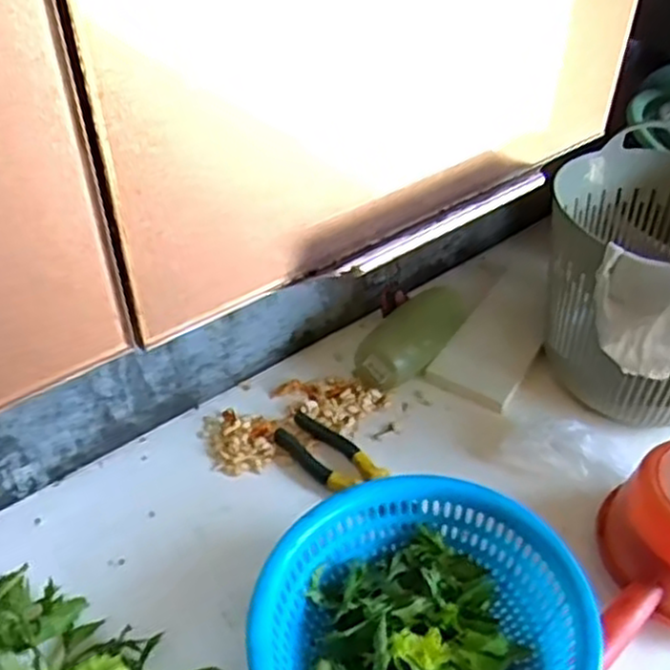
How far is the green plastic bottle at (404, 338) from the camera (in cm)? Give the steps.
Edge pixels: (363, 384), (456, 291)
True span ≈ 15.4 cm
Span in the image = sqrt((456 - 363)^2 + (384 - 291)^2) = 132 px
Focal length ≈ 750 px
Distance from the camera = focal length * true span / span in the image = 750 * 15.4 / 132 = 87.5 cm
